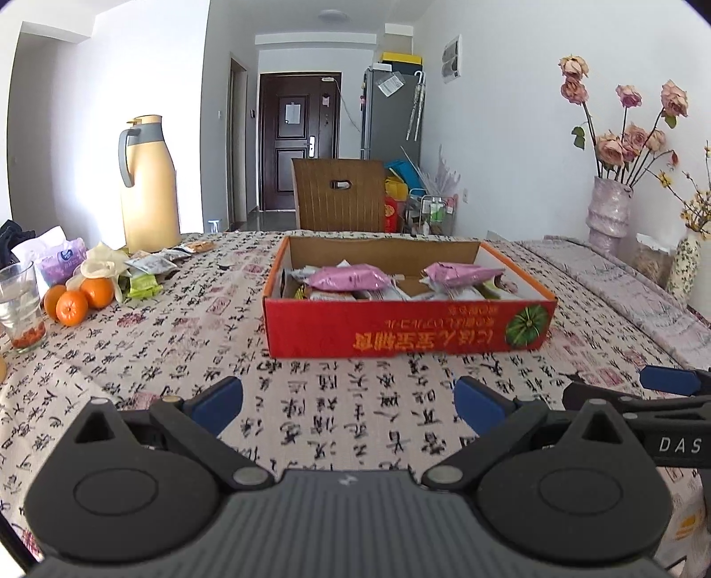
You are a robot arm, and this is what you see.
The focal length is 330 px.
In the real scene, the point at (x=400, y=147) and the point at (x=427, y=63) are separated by 36.2 in, point to point.
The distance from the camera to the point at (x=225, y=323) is 15.7 in.
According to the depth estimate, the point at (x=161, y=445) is 3.1 in from the camera.
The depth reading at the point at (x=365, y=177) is 52.5 in.
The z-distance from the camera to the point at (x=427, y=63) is 98.6 in.
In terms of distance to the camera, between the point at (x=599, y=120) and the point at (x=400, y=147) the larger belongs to the point at (x=400, y=147).
